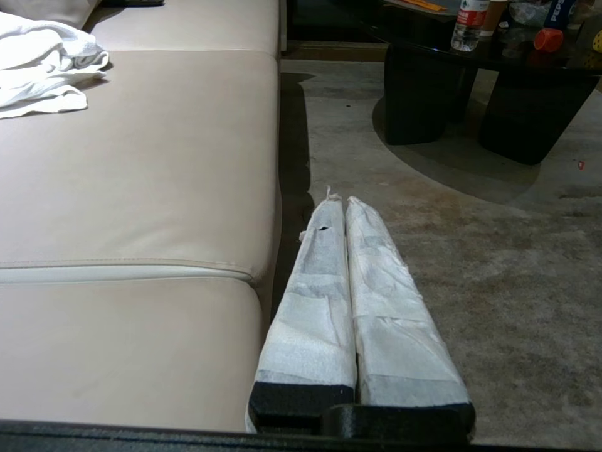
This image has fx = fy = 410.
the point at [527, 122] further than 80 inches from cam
nope

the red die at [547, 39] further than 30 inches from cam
yep

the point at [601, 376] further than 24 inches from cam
yep

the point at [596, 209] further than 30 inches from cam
yep

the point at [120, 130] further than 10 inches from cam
yep

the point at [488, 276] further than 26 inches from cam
yep

